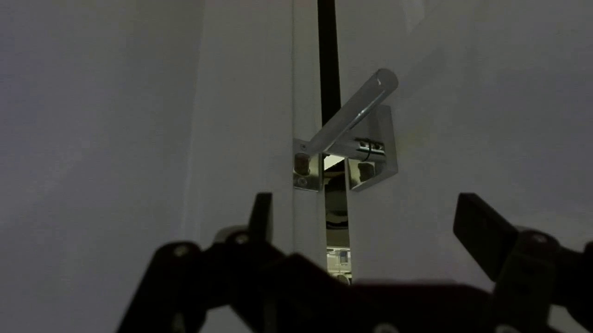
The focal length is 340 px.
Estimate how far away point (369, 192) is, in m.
0.35
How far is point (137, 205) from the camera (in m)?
0.30
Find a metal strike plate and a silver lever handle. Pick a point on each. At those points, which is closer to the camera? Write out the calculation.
Metal strike plate: pixel (307, 165), depth ≈ 37.2 cm
Silver lever handle: pixel (380, 86), depth ≈ 23.6 cm
Compare the depths: 23.6 < 37.2
Closer to the camera: silver lever handle
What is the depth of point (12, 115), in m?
0.28
